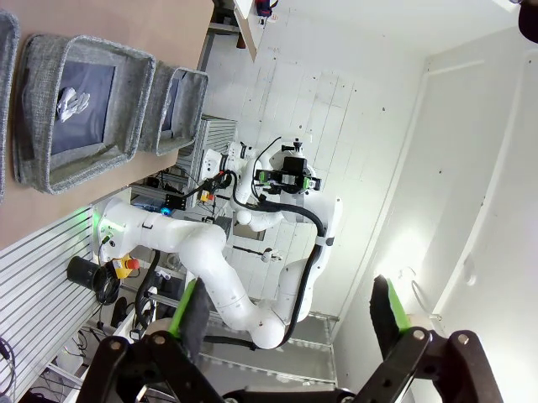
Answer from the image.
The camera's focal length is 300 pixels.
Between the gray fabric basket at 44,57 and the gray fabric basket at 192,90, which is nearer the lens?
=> The closer one is the gray fabric basket at 44,57.
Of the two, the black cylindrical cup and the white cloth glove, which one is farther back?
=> The black cylindrical cup, by depth.
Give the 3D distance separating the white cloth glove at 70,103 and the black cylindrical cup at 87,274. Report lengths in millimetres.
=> Best guess: 541mm.
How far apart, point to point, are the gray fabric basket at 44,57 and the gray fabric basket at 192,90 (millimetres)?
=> Estimated: 645mm.
